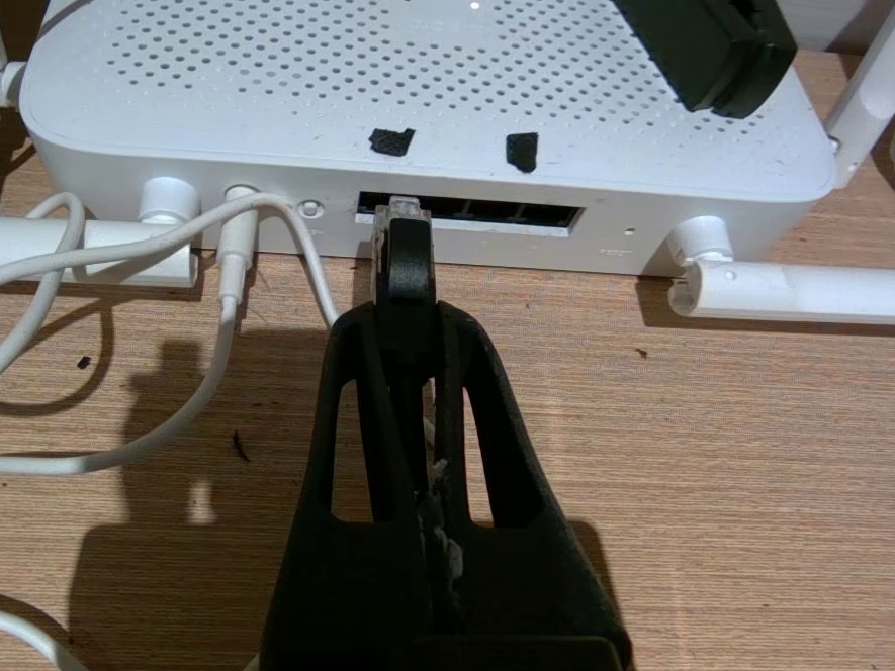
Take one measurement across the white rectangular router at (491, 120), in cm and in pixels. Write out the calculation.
Actual span ≈ 19.7 cm
Opposite edges: (20, 91), (829, 141)
Span in pixels = sqrt((829 - 20)^2 + (141 - 91)^2) = 811 px
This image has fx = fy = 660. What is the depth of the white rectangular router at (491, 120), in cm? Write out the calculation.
Distance = focal length * actual span / span in pixels = 660 * 19.7 / 811 = 16.0 cm
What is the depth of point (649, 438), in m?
0.160
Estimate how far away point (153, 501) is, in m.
0.141
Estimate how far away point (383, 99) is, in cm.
15.6
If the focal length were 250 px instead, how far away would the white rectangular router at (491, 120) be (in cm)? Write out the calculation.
Distance = focal length * actual span / span in pixels = 250 * 19.7 / 811 = 6.1 cm
